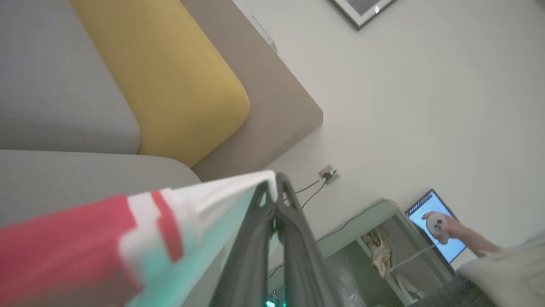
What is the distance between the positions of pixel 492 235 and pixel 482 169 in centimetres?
32.9

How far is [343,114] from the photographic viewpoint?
112.5 centimetres

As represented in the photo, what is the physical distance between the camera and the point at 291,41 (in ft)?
3.901

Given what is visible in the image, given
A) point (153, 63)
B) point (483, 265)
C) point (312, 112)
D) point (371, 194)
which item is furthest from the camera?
point (371, 194)

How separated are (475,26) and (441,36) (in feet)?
0.584

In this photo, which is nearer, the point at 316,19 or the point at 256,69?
the point at 256,69

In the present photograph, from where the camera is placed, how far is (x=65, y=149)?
0.461 meters

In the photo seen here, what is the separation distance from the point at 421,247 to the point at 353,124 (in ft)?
2.128

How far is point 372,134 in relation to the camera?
1.094m

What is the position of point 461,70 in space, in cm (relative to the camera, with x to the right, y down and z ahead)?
(95.7, -47.5, 100.9)

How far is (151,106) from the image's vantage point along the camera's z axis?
2.369ft

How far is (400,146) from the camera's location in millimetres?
1066

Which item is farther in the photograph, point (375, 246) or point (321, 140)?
point (321, 140)

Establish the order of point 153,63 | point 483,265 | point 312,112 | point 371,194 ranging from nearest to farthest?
point 483,265 → point 153,63 → point 312,112 → point 371,194

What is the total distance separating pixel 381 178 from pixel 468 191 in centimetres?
42.0

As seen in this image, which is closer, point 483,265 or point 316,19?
point 483,265

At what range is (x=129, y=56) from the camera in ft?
2.463

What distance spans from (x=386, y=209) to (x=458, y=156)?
0.506 metres

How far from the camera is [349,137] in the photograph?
111.7 centimetres

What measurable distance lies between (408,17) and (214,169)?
1289mm

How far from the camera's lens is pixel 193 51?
735 mm

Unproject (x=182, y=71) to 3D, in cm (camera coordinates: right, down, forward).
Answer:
(-31.4, -31.8, 71.0)

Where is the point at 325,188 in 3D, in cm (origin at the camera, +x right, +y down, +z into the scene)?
(28.9, 13.7, 113.7)
